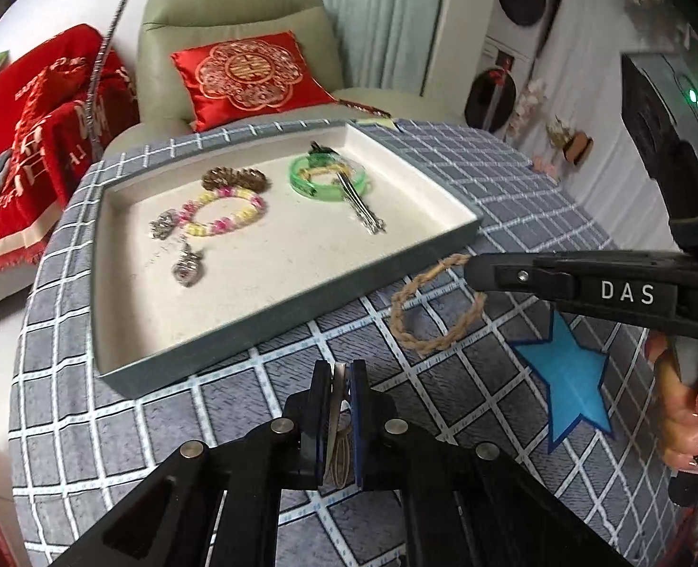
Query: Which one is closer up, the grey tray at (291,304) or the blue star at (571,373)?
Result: The grey tray.
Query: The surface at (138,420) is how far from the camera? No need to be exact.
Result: 12 cm.
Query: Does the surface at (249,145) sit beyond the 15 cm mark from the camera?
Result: Yes.
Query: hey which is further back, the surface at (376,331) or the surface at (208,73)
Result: The surface at (208,73).
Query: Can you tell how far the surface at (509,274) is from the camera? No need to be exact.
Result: 13 cm.
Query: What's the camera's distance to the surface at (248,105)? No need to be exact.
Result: 64 cm.
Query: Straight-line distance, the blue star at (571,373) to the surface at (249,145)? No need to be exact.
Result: 37 cm.
